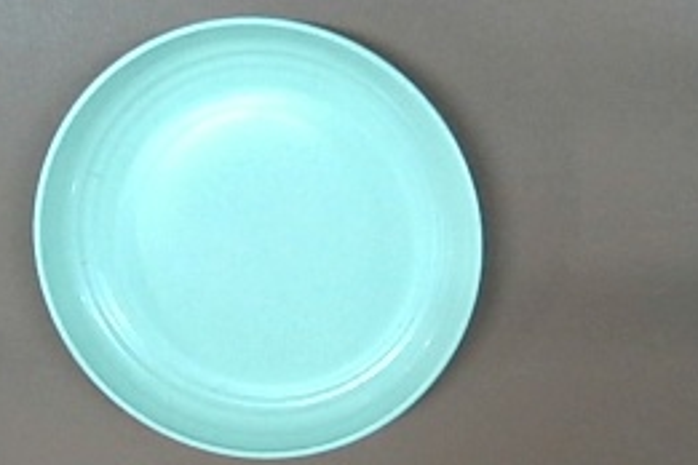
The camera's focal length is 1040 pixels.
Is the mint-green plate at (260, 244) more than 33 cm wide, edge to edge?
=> no
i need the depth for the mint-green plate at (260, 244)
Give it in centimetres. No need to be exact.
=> Roughly 48 cm.
